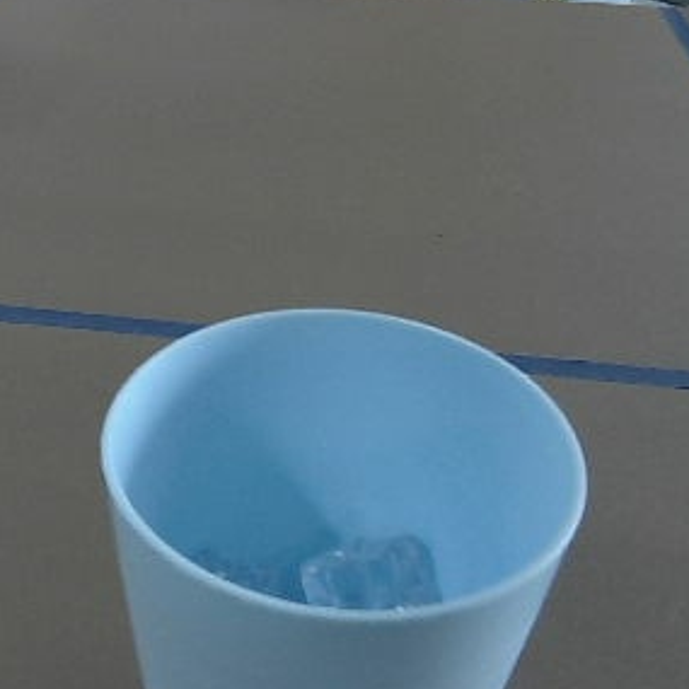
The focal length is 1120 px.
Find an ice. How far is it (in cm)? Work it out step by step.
Pixel: (390, 571)
Edge pixels: (300, 582), (433, 568)
Size in pixels = √((433 − 300)² + (582 − 568)²) = 134 px
True size ≈ 2.6 cm
Depth = focal length × true size / size in pixels = 1120 × 2.6 / 134 = 21.7 cm
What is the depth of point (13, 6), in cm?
64.4
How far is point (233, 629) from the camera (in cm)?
15.8
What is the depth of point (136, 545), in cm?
16.4
